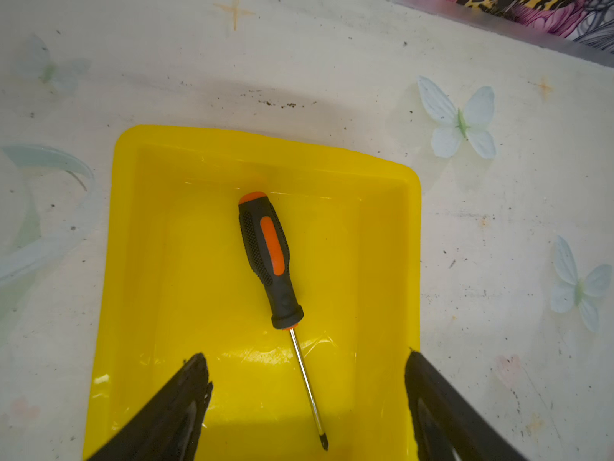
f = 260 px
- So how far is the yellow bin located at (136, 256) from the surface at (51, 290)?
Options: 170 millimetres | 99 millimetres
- 99 millimetres
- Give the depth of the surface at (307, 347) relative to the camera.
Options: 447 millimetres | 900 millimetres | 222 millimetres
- 222 millimetres
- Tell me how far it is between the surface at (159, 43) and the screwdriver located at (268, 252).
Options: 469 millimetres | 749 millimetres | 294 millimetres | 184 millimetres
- 184 millimetres
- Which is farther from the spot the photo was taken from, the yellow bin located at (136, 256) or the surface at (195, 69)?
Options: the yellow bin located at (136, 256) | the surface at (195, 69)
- the surface at (195, 69)
